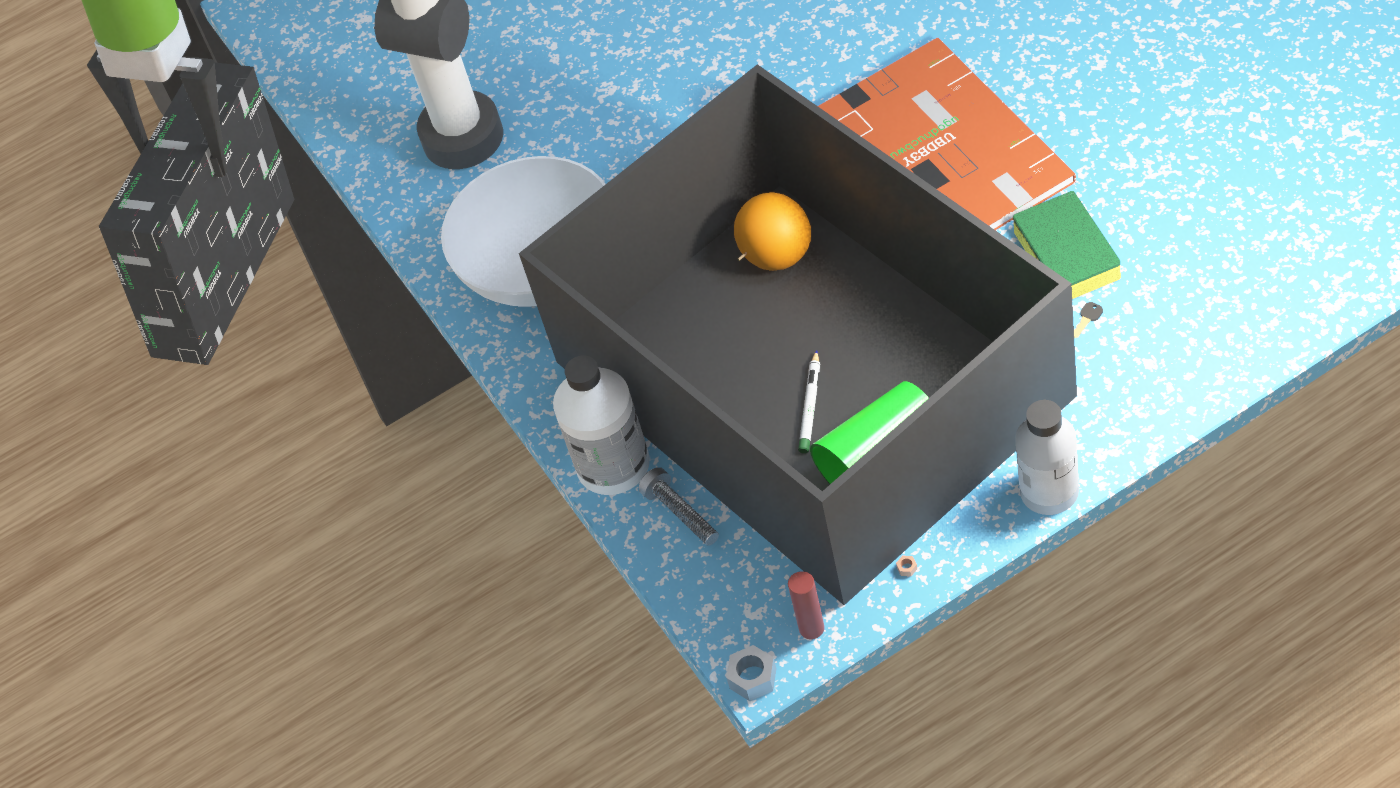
measured depth of the spot at pixel (1314, 266): 2.2 meters.
the sponge at pixel (1068, 243) depth: 2.3 meters.
camera range to the cylinder at pixel (806, 605): 2.1 meters.
